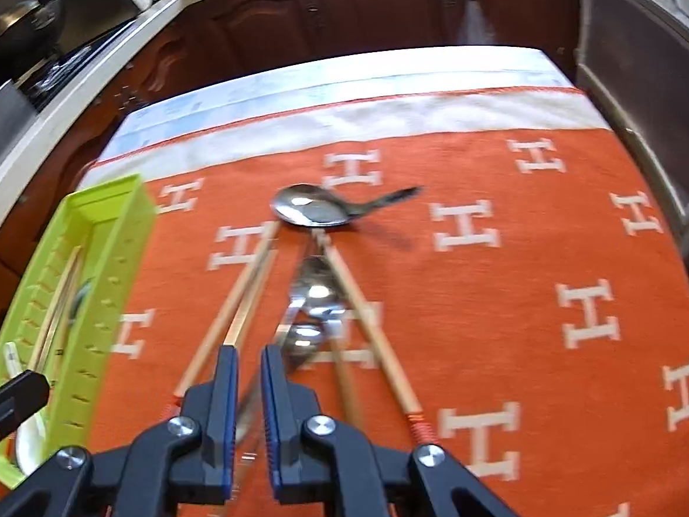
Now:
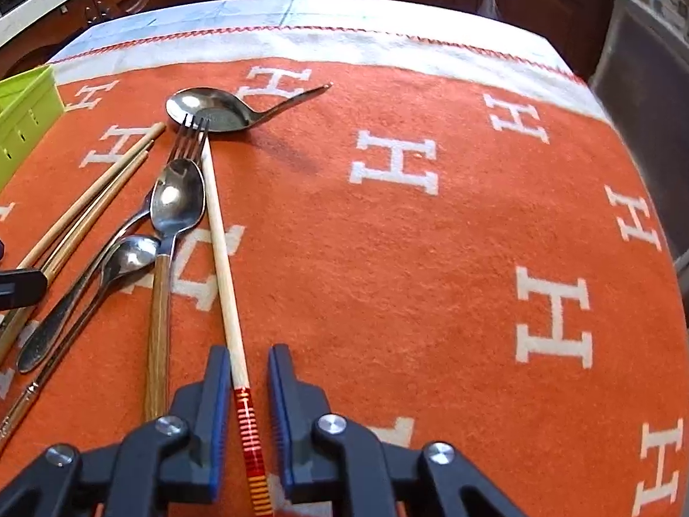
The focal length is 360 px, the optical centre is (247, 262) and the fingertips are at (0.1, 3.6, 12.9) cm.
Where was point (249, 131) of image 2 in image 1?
[353, 222]
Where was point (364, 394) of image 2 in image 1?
[484, 393]
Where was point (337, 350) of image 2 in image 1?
[462, 371]
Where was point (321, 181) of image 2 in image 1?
[418, 254]
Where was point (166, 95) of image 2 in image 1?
[263, 192]
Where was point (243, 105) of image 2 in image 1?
[342, 199]
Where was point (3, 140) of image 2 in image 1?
[109, 249]
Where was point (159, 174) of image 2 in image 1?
[299, 272]
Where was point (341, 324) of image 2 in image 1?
[461, 355]
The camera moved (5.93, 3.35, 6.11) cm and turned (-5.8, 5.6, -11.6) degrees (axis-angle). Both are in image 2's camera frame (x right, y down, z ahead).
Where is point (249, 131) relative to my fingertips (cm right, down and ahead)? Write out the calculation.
In image 1: (353, 222)
Lens distortion: small
Without the rotation = (353, 222) rotated by (5.8, -5.6, 11.6) degrees = (326, 205)
Disparity in x = 326 - 249 = 77 px
Pixels from centre = 326 - 247 = 79 px
Depth = (focal length * move right - pixels from centre * move ahead) / disparity = (360 * 5.93 - 79 * 6.11) / 77 = (2134.8 - 482.69) / 77 = 1652.11 / 77 = 21.5 cm
Right of the camera ≈ 0.1 cm
Down from the camera ≈ -8.2 cm
From the fingertips = (right, down, depth) - fingertips = (0.1, -8.2, 21.5) - (0.1, 3.6, 12.9) = (0.0, -11.8, 8.6) cm
Would closing now pinch that exact spot? no
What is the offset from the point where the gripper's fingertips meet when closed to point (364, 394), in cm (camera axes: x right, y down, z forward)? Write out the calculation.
In image 1: (484, 393)
Lens distortion: too large to triangulate
Depth by eye ≈ 11.7 cm
Right of the camera ≈ 4.2 cm
Down from the camera ≈ 4.7 cm
From the fingertips = (right, down, depth) - fingertips = (4.2, 4.7, 11.7) - (0.1, 3.6, 12.9) = (4.1, 1.1, -1.2) cm
Would closing now pinch that exact spot? maybe
